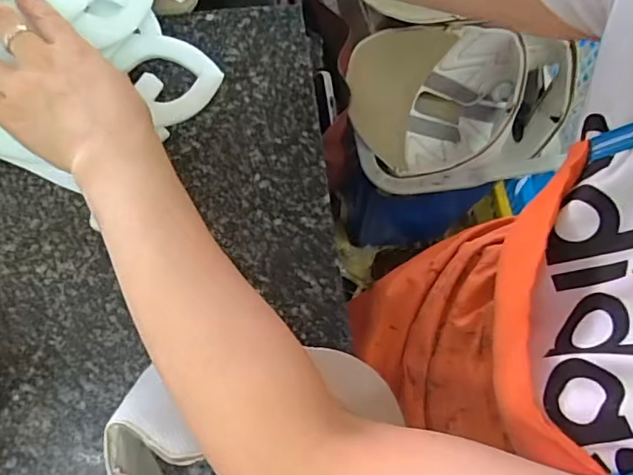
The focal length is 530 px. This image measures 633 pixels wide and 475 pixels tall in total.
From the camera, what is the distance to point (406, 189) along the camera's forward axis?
0.608 meters

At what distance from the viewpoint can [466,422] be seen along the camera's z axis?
0.424m

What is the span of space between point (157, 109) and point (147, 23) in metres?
0.072

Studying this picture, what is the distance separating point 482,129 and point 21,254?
52.5 cm

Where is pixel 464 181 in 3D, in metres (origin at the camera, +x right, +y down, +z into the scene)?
(0.170, -0.064, 0.606)

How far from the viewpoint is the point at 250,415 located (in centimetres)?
23.1

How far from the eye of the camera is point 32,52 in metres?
0.338

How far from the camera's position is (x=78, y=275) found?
0.411 meters

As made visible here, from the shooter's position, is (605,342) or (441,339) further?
(441,339)

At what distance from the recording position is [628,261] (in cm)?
25.8

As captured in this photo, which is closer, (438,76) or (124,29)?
(124,29)

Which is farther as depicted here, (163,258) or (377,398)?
(377,398)

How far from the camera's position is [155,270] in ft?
0.876

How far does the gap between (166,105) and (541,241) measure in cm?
30.6

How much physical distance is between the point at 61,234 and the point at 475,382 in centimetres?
35.2

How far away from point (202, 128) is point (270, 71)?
8.0 centimetres

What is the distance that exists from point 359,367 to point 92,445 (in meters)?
0.198

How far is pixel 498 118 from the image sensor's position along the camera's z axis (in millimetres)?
658

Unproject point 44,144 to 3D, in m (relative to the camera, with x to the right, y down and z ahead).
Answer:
(-0.168, -0.057, 0.326)

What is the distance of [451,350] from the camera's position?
458 mm

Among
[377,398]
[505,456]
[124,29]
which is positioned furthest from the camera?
[124,29]

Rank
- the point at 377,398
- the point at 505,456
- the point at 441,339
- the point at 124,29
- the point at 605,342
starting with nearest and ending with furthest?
1. the point at 505,456
2. the point at 605,342
3. the point at 377,398
4. the point at 124,29
5. the point at 441,339

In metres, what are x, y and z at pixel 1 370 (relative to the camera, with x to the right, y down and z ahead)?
(-0.232, 0.098, 0.389)
